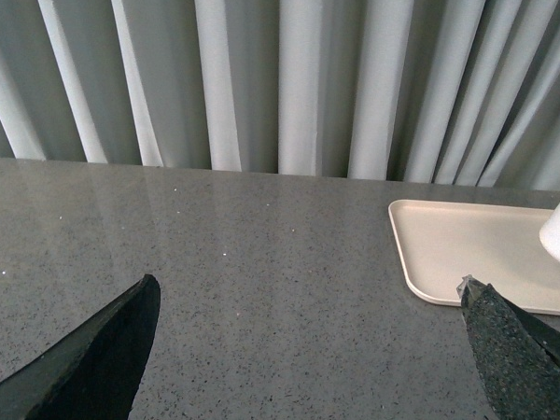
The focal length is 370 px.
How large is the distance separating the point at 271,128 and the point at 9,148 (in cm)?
56.1

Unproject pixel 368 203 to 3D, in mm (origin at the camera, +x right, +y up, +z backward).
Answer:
(146, 10, -619)

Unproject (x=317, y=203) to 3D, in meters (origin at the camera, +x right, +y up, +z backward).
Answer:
(0.062, 0.010, -0.617)

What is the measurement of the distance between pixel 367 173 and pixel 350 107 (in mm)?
124

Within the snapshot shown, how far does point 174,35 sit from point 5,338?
49.3 centimetres

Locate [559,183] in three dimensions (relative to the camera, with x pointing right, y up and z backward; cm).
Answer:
(50.5, 4.8, -67.5)

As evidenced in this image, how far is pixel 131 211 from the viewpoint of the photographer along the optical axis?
1.935ft

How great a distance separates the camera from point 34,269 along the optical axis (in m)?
0.467

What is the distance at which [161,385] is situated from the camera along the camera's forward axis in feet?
1.091

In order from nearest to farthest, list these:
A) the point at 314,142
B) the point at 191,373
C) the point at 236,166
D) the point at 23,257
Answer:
the point at 191,373, the point at 23,257, the point at 314,142, the point at 236,166

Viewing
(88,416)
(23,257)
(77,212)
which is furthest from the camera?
(77,212)

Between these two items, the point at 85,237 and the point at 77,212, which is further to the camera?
the point at 77,212

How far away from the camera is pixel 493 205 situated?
596 millimetres

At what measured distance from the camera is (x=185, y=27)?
0.606 m

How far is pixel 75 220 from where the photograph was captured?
0.564 m

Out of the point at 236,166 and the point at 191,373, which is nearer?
the point at 191,373

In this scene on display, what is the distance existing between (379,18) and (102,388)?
0.602m

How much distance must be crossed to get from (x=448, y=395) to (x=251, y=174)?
49.3 centimetres

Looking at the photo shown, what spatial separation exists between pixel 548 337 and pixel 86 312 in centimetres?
43.5

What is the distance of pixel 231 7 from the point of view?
55.0cm

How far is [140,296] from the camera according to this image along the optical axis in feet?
0.284

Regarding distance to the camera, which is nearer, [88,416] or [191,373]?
[88,416]

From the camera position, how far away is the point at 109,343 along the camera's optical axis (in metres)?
0.074
